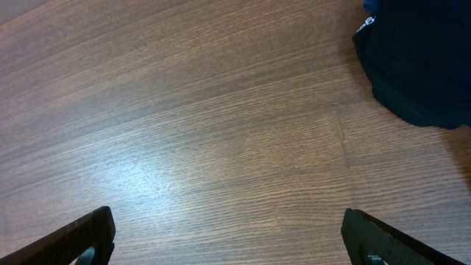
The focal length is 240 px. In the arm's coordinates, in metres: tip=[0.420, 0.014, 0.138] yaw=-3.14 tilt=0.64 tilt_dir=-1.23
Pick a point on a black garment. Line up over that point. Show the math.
Black garment: pixel (413, 45)
Where the gripper would land: (268, 191)
Error right in the image ≈ 0.126 m
Error up in the image ≈ 0.126 m
Image right, in the arm's axes = (cos(yaw), sin(yaw)) = (cos(-3.14), sin(-3.14)) = (-1.000, -0.002)
Image up, in the arm's axes = (-sin(yaw), cos(yaw)) = (0.002, -1.000)
Move = error right × image right + error up × image up = 0.126 × (-1.000, -0.002) + 0.126 × (0.002, -1.000) = (-0.126, -0.126) m
New position = tip + move = (0.420, 0.014) + (-0.126, -0.126) = (0.294, -0.112) m
Distance to move = √((-0.126)² + (-0.126)²) = 0.178 m
Lined up already (within 0.02 m)? 0.178 ≥ 0.02, so no
